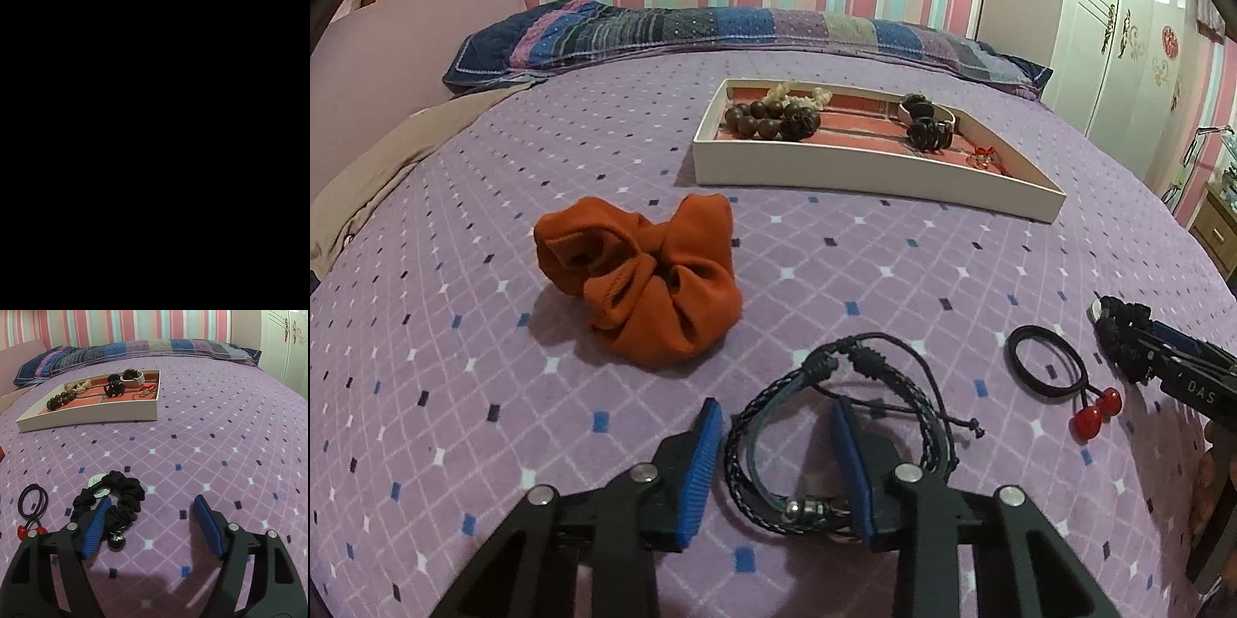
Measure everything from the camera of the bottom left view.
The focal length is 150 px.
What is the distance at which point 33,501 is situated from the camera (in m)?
0.123

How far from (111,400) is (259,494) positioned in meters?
0.311

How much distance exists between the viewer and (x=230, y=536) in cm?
6.6

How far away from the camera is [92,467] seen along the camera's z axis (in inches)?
6.11

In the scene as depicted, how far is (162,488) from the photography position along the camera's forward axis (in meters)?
0.135

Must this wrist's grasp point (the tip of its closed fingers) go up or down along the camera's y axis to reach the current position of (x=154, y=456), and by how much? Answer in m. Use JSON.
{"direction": "up", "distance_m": 0.042}

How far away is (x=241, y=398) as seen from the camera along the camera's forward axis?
0.298 m

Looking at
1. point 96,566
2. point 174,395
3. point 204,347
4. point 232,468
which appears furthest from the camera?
point 204,347

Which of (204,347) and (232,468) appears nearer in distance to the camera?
(232,468)

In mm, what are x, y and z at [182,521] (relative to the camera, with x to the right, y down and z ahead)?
(24, 47, 113)

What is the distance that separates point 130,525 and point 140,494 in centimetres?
2.8

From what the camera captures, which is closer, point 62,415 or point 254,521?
point 254,521

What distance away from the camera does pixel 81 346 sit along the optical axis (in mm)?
1142

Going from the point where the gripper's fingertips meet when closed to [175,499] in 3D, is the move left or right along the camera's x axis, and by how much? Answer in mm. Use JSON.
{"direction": "right", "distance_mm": 21}

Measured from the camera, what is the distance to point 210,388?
33.4 cm

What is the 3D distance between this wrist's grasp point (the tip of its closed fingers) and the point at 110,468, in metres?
0.058

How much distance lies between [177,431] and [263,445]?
0.138 m

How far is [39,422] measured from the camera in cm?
22.2

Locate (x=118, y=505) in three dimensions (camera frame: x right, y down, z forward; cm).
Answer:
(-2.7, 3.2, 10.8)

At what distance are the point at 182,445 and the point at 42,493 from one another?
0.580 feet

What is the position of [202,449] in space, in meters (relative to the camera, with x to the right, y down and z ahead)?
(0.058, -0.017, 0.170)

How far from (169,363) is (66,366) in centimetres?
83.7

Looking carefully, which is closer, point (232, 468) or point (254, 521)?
point (254, 521)

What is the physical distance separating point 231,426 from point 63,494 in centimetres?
25.2

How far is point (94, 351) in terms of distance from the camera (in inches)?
31.43

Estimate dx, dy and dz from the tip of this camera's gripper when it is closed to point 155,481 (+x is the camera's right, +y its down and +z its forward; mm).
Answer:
(3, -17, 11)

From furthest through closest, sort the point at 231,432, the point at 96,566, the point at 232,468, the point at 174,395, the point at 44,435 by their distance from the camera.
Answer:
the point at 174,395
the point at 44,435
the point at 231,432
the point at 232,468
the point at 96,566
